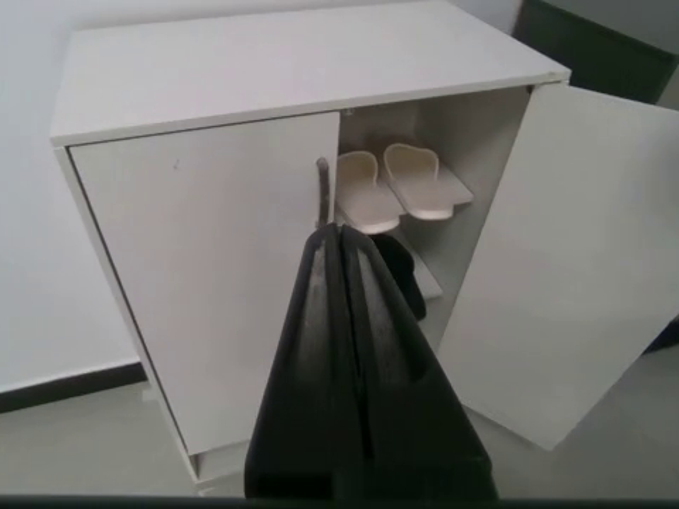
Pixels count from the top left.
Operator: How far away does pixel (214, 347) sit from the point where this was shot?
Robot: approx. 63.2 centimeters
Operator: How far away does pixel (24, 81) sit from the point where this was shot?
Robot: approx. 58.9 centimeters
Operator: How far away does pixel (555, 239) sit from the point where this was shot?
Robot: approx. 64.4 centimeters
